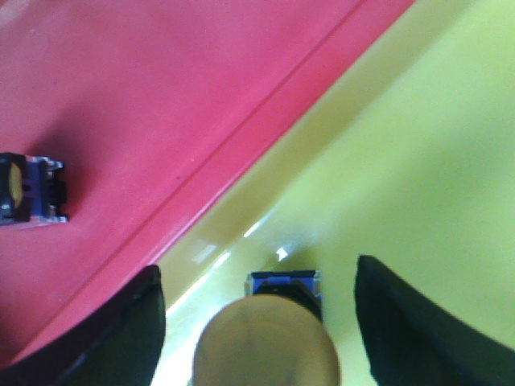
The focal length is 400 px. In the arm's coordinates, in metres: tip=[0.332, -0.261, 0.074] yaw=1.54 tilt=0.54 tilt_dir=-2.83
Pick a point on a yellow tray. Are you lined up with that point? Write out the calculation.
Yellow tray: at (418, 161)
Going straight down, the gripper lands at: (265, 292)
Gap right in the picture ≈ 0.057 m
Gap up in the picture ≈ 0.048 m
Picture right, in the arm's axes = (cos(yaw), sin(yaw)) = (cos(1.54), sin(1.54)) = (0.031, 1.000)
Picture up, in the arm's axes = (-sin(yaw), cos(yaw)) = (-1.000, 0.031)
Move = gap right * picture right + gap up * picture up = 0.057 * (0.031, 1.000) + 0.048 * (-1.000, 0.031) = (-0.046, 0.058) m
New position = tip + move = (0.332, -0.261) + (-0.046, 0.058) = (0.286, -0.203) m
Distance to move = sqrt((-0.046)^2 + 0.058^2) = 0.074 m
Lined up (within 0.02 m)? 0.074 >= 0.02, so no
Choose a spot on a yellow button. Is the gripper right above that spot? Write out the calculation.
Yellow button: at (267, 342)
Going straight down, the gripper lands at: (265, 292)
Gap right in the picture ≈ 0.003 m
Gap up in the picture ≈ -0.010 m
Picture right, in the arm's axes = (cos(yaw), sin(yaw)) = (cos(1.54), sin(1.54)) = (0.031, 1.000)
Picture up, in the arm's axes = (-sin(yaw), cos(yaw)) = (-1.000, 0.031)
Move = gap right * picture right + gap up * picture up = 0.003 * (0.031, 1.000) + (-0.010) * (-1.000, 0.031) = (0.010, 0.003) m
New position = tip + move = (0.332, -0.261) + (0.010, 0.003) = (0.342, -0.258) m
Distance to move = sqrt(0.010^2 + 0.003^2) = 0.010 m
Lined up (within 0.02 m)? 0.010 < 0.02, so yes
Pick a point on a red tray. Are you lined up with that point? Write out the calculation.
Red tray: at (162, 96)
Going straight down, the gripper lands at: (265, 292)
Gap right in the picture ≈ -0.058 m
Gap up in the picture ≈ 0.085 m
Picture right, in the arm's axes = (cos(yaw), sin(yaw)) = (cos(1.54), sin(1.54)) = (0.031, 1.000)
Picture up, in the arm's axes = (-sin(yaw), cos(yaw)) = (-1.000, 0.031)
Move = gap right * picture right + gap up * picture up = -0.058 * (0.031, 1.000) + 0.085 * (-1.000, 0.031) = (-0.087, -0.055) m
New position = tip + move = (0.332, -0.261) + (-0.087, -0.055) = (0.245, -0.316) m
Distance to move = sqrt((-0.087)^2 + (-0.055)^2) = 0.103 m
Lined up (within 0.02 m)? 0.103 >= 0.02, so no
